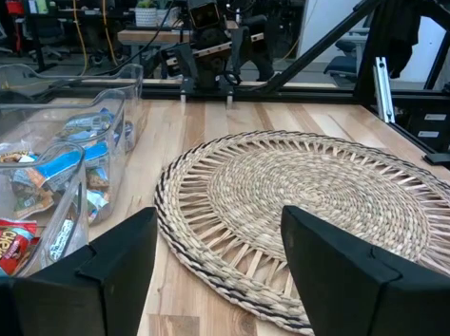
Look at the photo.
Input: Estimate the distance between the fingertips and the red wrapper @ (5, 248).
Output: around 0.192 meters
